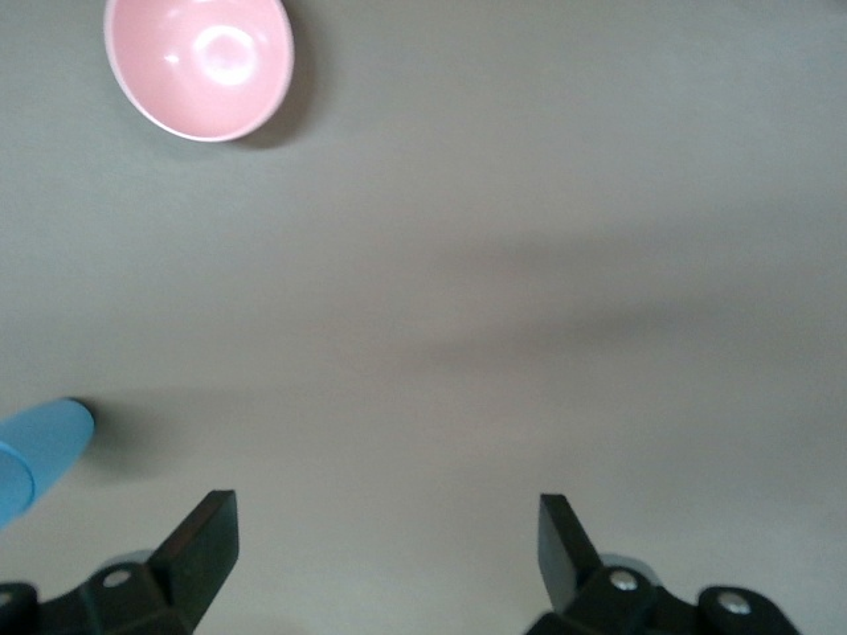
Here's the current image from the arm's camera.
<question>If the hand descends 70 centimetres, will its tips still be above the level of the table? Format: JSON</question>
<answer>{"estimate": false}</answer>
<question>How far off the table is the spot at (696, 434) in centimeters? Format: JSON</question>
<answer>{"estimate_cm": 0.0}</answer>
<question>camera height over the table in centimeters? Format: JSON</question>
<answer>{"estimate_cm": 48.1}</answer>
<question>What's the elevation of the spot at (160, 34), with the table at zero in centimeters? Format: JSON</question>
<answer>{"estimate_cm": 1.6}</answer>
